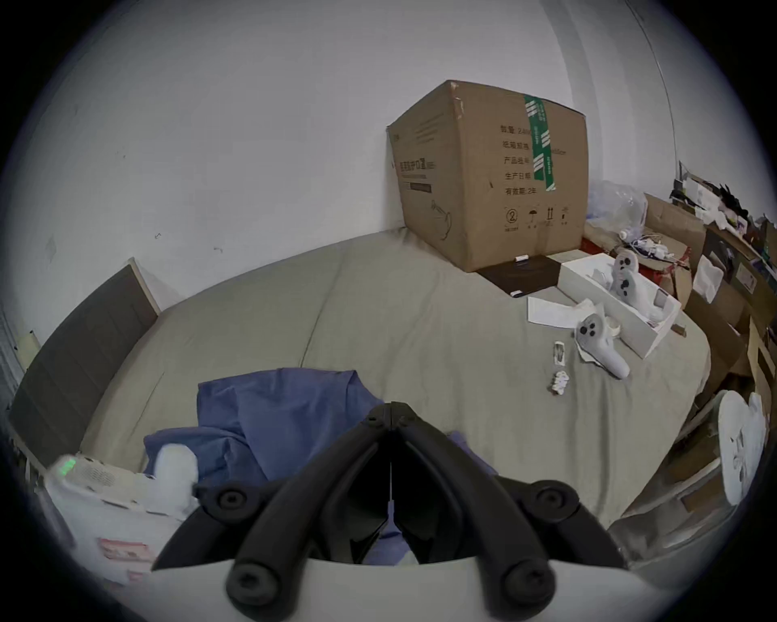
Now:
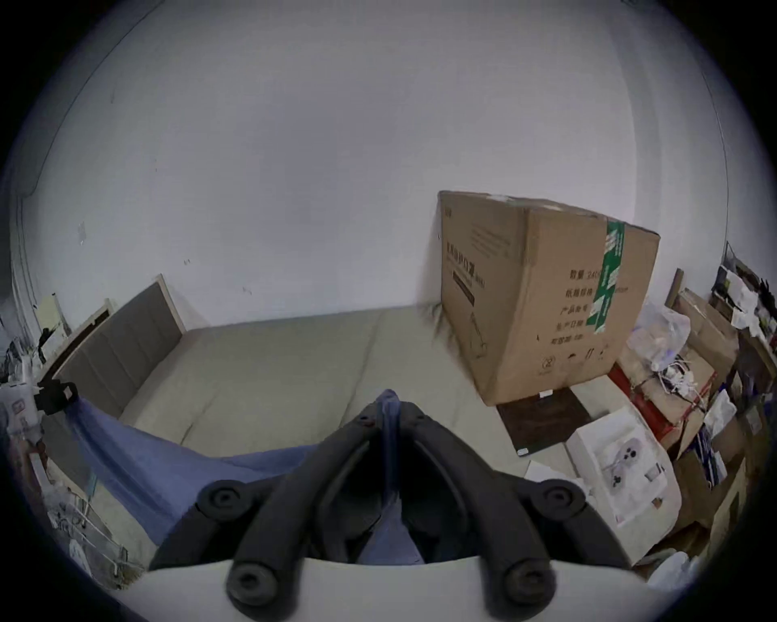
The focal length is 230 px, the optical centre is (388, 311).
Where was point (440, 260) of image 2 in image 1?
[396, 186]
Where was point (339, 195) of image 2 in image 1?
[297, 141]
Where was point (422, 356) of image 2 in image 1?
[394, 255]
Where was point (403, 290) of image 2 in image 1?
[367, 221]
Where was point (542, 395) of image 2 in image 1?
[518, 259]
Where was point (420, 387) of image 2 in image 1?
[397, 271]
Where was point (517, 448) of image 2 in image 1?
[509, 292]
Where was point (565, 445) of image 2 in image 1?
[556, 287]
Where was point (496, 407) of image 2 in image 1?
[476, 271]
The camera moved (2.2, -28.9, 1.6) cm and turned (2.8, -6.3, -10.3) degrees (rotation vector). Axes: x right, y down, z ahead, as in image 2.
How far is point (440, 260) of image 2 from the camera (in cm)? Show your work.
Same point in image 1: (396, 186)
Lens distortion: too large to triangulate
Depth ≈ 97.4 cm
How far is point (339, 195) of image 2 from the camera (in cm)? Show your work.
Same point in image 1: (297, 141)
Lens distortion: too large to triangulate
Depth ≈ 81.4 cm
